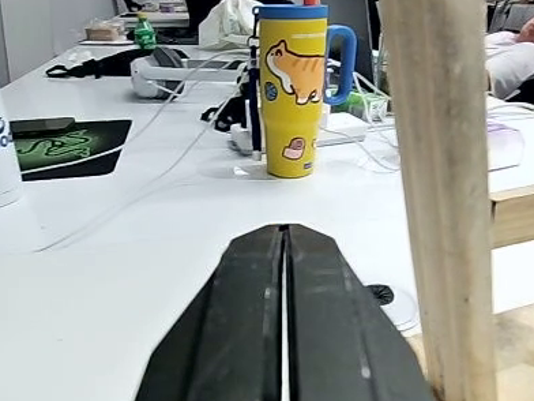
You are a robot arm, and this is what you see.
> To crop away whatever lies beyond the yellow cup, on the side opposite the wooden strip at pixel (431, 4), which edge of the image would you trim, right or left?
left
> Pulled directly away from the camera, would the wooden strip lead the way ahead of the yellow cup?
no
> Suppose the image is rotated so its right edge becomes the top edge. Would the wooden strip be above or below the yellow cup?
above
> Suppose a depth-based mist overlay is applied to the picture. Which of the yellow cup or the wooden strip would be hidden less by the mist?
the wooden strip
